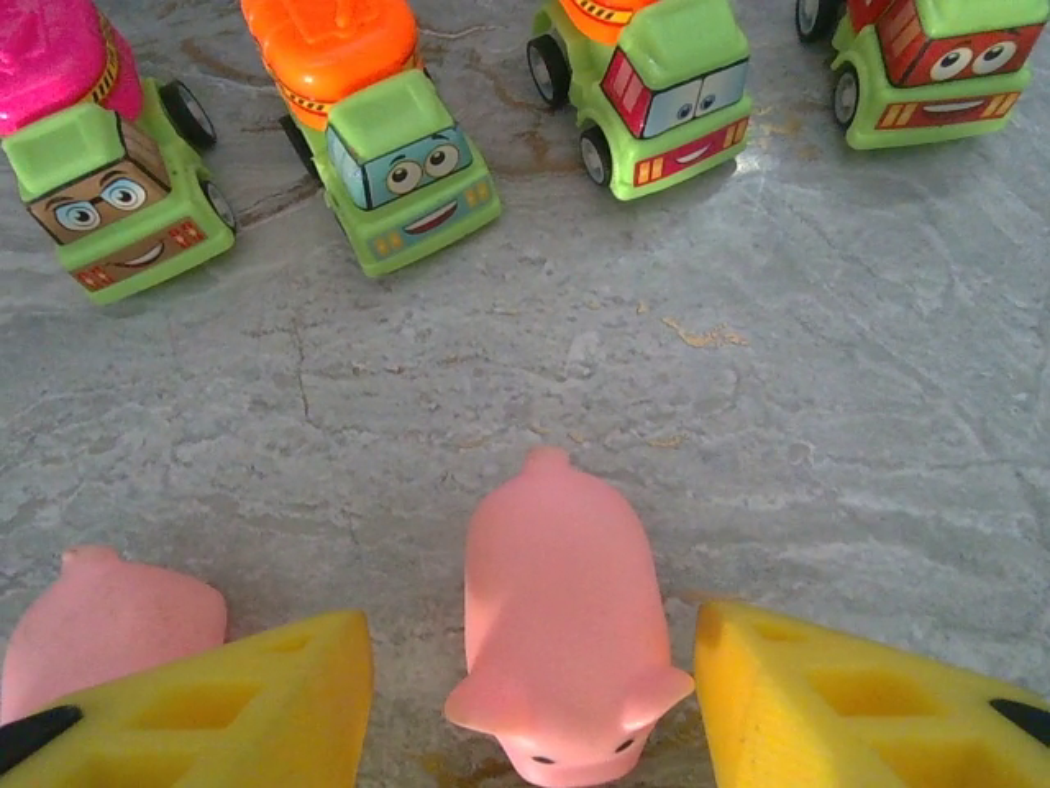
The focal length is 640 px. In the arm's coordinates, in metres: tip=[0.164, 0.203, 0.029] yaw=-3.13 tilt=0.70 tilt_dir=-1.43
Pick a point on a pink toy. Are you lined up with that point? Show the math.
Pink toy: pixel (570, 682)
Where the gripper would land if it went straight down: (534, 637)
Offset right in the image ≈ 0.006 m
Offset up in the image ≈ -0.005 m
Image right, in the arm's axes = (cos(yaw), sin(yaw)) = (cos(-3.13), sin(-3.13)) = (-1.000, -0.012)
Image up, in the arm's axes = (-sin(yaw), cos(yaw)) = (0.012, -1.000)
Move = offset right × image right + offset up × image up = 0.006 × (-1.000, -0.012) + (-0.005) × (0.012, -1.000) = (-0.006, 0.005) m
Target = tip + move = (0.164, 0.203) + (-0.006, 0.005) = (0.158, 0.208) m
Distance to move = √((-0.006)² + 0.005²) = 0.008 m
Lined up (within 0.02 m)? 0.008 < 0.02, so yes
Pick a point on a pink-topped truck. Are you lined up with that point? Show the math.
Pink-topped truck: pixel (104, 140)
Where the gripper would land if it went straight down: (534, 637)
Offset right in the image ≈ -0.068 m
Offset up in the image ≈ 0.080 m
Image right, in the arm's axes = (cos(yaw), sin(yaw)) = (cos(-3.13), sin(-3.13)) = (-1.000, -0.012)
Image up, in the arm's axes = (-sin(yaw), cos(yaw)) = (0.012, -1.000)
Move = offset right × image right + offset up × image up = -0.068 × (-1.000, -0.012) + 0.080 × (0.012, -1.000) = (0.069, -0.079) m
Target = tip + move = (0.164, 0.203) + (0.069, -0.079) = (0.233, 0.124) m
Distance to move = √(0.069² + (-0.079)²) = 0.105 m
Lined up (within 0.02 m)? 0.105 ≥ 0.02, so no
